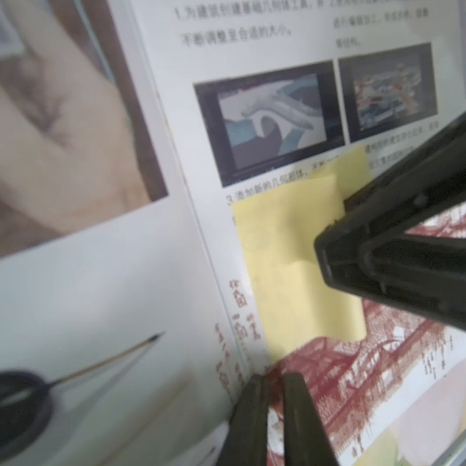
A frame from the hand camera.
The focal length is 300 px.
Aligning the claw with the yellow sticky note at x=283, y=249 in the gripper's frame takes 2 millimetres right and 41 millimetres up.
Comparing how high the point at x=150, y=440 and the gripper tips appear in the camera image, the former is lower.
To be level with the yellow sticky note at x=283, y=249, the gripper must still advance 15 millimetres.
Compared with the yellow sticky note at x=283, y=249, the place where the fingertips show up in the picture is lower.
